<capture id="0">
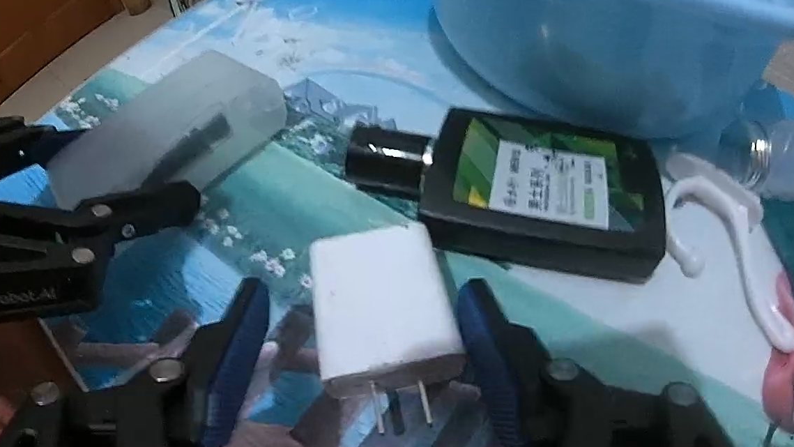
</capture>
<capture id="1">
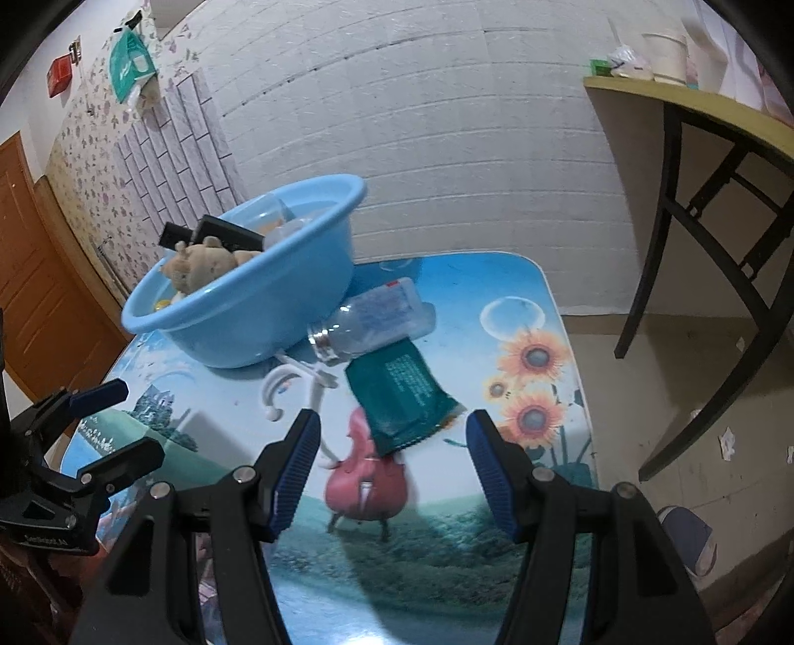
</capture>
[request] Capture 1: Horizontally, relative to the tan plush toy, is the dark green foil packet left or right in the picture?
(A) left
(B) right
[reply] (B)
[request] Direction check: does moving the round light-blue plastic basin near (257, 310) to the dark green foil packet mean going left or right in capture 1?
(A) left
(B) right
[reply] (B)
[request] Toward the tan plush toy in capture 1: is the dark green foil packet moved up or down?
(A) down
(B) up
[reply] (B)
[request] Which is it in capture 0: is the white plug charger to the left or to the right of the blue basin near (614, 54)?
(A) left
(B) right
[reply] (A)
